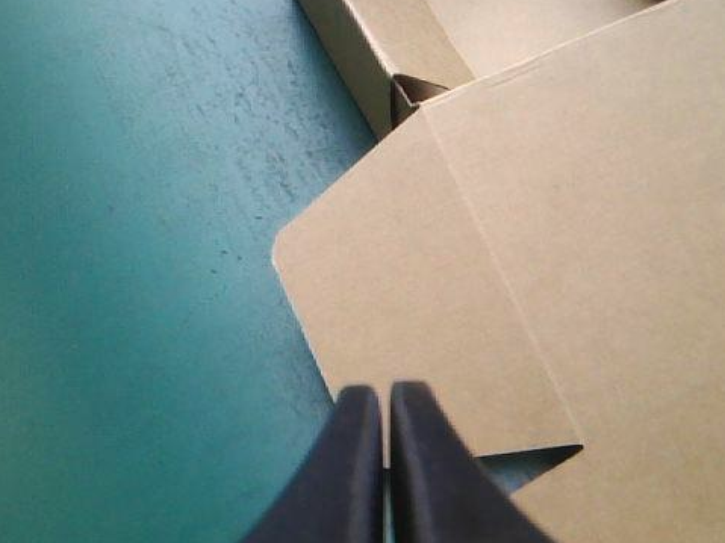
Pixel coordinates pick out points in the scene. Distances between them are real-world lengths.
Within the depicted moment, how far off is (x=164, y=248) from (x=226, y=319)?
0.204ft

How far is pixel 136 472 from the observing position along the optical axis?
0.403m

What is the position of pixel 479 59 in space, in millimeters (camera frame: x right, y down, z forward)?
(78, -142, 495)

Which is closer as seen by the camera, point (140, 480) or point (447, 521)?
point (447, 521)

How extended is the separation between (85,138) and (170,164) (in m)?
0.061

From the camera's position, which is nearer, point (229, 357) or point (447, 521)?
point (447, 521)

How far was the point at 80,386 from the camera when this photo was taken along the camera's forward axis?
42.3 cm

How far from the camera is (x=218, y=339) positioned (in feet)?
1.408

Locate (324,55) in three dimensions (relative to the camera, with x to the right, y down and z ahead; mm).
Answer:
(-26, -147, 504)

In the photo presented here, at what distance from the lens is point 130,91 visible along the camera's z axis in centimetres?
50.2

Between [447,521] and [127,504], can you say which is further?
[127,504]

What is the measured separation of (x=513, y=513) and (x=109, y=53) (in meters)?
0.507

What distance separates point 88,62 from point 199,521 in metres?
0.315

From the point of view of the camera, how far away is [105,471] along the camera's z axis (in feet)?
1.325

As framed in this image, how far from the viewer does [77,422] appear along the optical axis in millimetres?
415

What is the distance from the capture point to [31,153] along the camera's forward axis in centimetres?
48.7

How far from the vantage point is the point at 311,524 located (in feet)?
0.260

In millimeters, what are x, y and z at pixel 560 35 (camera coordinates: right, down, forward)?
(134, -160, 499)

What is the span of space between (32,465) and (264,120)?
24.3 centimetres

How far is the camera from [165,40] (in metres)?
0.518
